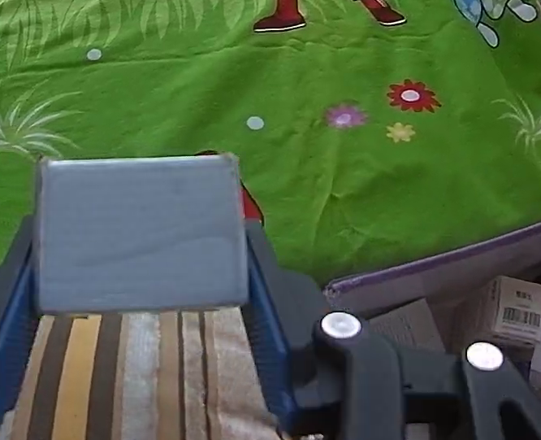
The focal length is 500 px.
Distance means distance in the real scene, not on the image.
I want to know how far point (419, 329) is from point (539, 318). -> 8.2 cm
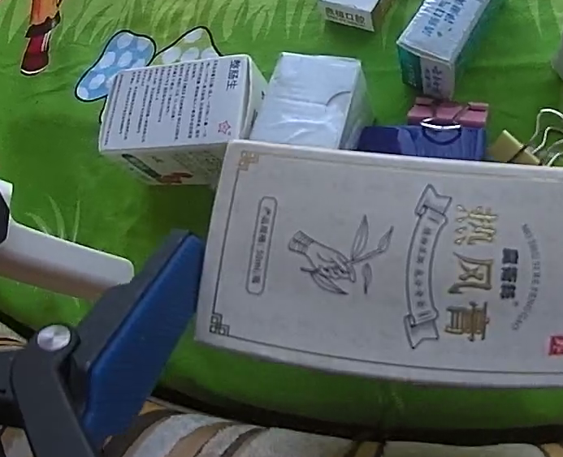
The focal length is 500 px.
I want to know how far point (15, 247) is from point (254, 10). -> 18.4 cm
